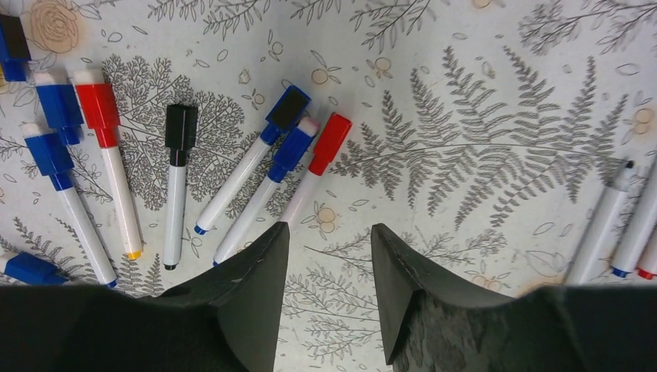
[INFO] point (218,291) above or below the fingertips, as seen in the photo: Below.
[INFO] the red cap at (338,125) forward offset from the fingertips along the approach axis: 55 millimetres.
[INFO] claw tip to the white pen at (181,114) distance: 104 millimetres.
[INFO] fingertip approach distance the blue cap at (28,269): 18 millimetres.
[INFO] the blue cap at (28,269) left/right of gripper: Left.
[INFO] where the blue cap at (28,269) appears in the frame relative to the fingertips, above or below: Below.
